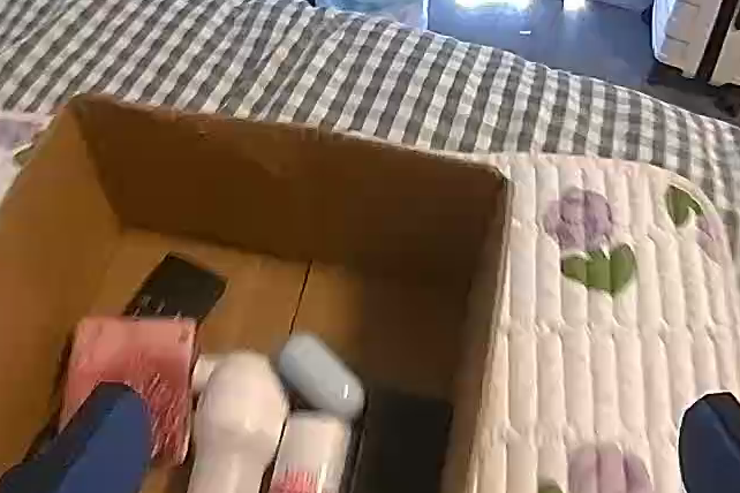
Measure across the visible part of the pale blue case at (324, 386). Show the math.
Physical size ≈ 4.6 cm
Opposite edges: (284, 345), (356, 418)
Size in pixels = √((356 − 284)² + (418 − 345)²) = 103 px
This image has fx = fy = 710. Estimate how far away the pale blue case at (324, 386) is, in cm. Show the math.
Depth = focal length × physical size / size in pixels = 710 × 4.6 / 103 = 31.7 cm
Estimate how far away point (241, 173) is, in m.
0.331
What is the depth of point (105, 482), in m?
0.088
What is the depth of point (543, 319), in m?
0.371
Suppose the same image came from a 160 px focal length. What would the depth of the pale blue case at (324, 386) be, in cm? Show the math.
Depth = focal length × physical size / size in pixels = 160 × 4.6 / 103 = 7.1 cm
